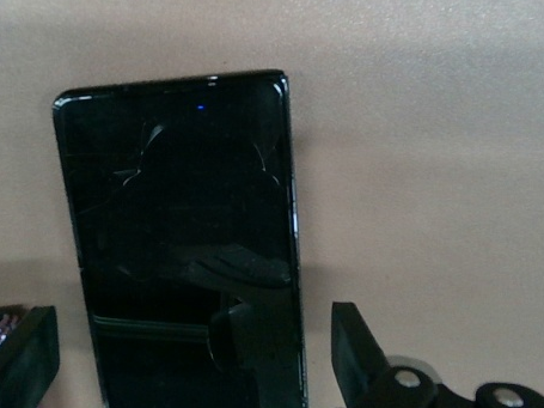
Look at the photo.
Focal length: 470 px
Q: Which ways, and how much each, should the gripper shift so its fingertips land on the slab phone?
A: left 0.1 inches, then down 0.6 inches, then back 0.3 inches
